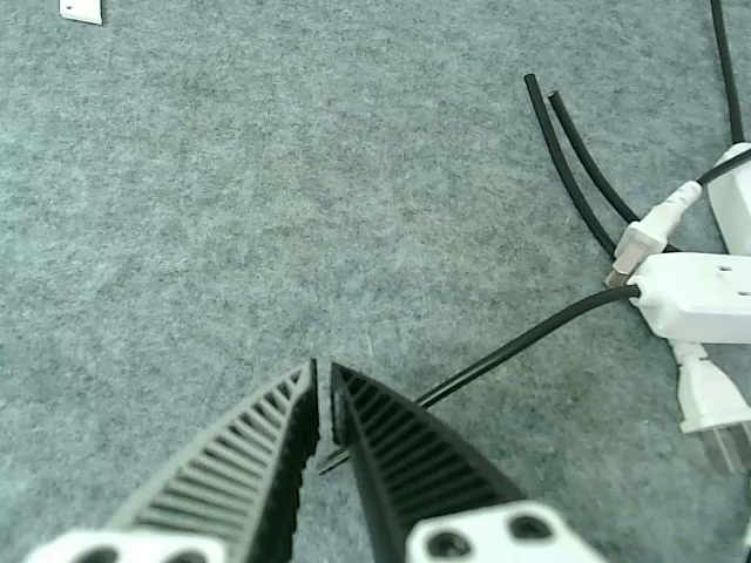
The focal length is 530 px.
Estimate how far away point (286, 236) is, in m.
0.217
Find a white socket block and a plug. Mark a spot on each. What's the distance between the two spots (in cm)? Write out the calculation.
White socket block: at (695, 299), depth ≈ 18.1 cm
Plug: at (645, 237), depth ≈ 19.5 cm
Offset in the image plane ≈ 2.4 cm
Depth offset = 19.5 - 18.1 = 1.4 cm
Straight-line distance = √(offset in the image plane² + depth offset²) = √(2.4² + 1.4²) = 2.8 cm
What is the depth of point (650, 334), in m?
0.207
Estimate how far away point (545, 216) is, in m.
0.228
